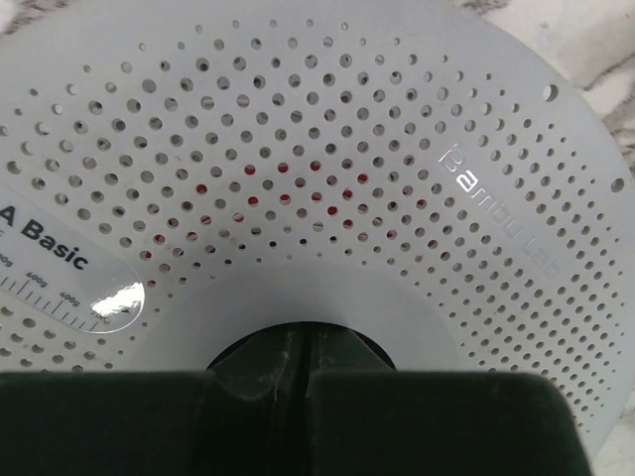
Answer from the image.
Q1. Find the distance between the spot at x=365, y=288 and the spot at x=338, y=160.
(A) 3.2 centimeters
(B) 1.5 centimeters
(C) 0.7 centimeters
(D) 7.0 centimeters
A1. (A) 3.2 centimeters

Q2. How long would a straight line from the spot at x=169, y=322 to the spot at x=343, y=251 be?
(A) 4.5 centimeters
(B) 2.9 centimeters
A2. (A) 4.5 centimeters

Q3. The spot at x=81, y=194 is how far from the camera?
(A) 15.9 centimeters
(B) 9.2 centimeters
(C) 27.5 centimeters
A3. (B) 9.2 centimeters

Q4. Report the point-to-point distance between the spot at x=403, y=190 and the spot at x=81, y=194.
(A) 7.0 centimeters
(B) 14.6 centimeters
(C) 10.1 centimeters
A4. (A) 7.0 centimeters

